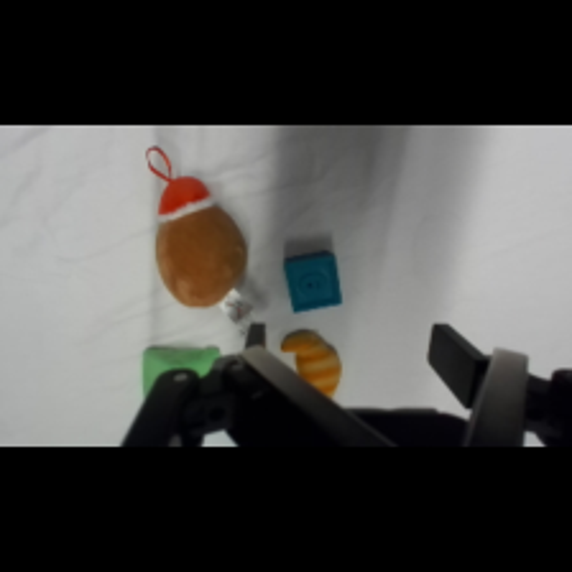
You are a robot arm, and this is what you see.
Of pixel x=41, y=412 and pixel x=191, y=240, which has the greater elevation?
Pixel x=191, y=240

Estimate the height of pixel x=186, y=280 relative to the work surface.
Approximately 8.2 centimetres

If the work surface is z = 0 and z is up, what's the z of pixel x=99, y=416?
Approximately 0.0 centimetres

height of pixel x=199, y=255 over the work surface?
Approximately 8.3 centimetres

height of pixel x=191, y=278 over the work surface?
Approximately 8.2 centimetres

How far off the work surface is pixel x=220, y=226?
Approximately 6.6 centimetres

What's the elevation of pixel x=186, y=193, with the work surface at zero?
Approximately 4.8 centimetres

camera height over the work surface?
Approximately 37.8 centimetres

